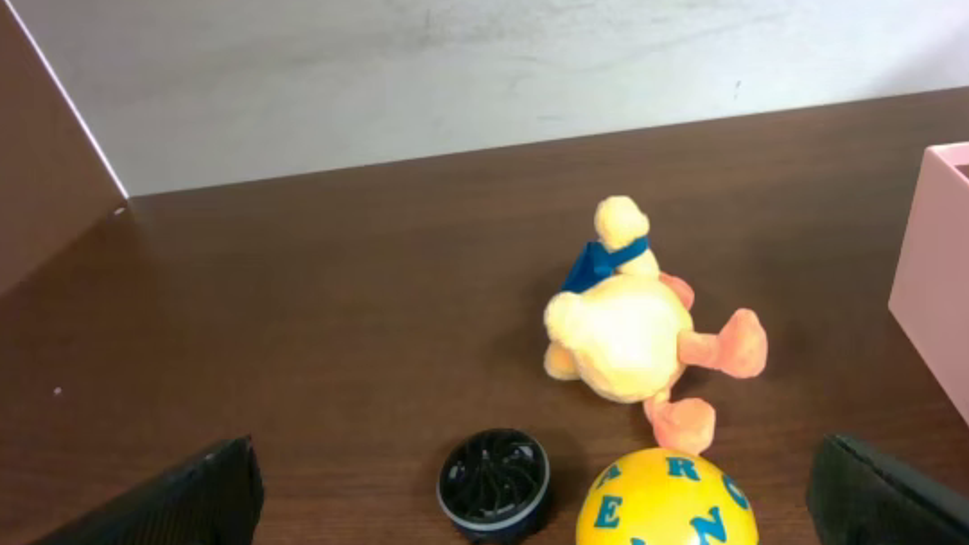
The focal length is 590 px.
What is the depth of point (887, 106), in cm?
56.3
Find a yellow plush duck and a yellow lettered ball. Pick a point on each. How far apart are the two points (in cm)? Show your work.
Yellow plush duck: pixel (627, 343), depth: about 28.5 cm
Yellow lettered ball: pixel (666, 522), depth: about 20.6 cm
Difference in the image plane: about 5.3 cm
Depth difference = 28.5 - 20.6 = 7.9 cm
Straight-line distance = sqrt(difference in the image plane^2 + depth difference^2) = sqrt(5.3^2 + 7.9^2) = 9.5 cm
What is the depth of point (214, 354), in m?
0.411
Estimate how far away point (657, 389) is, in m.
0.291
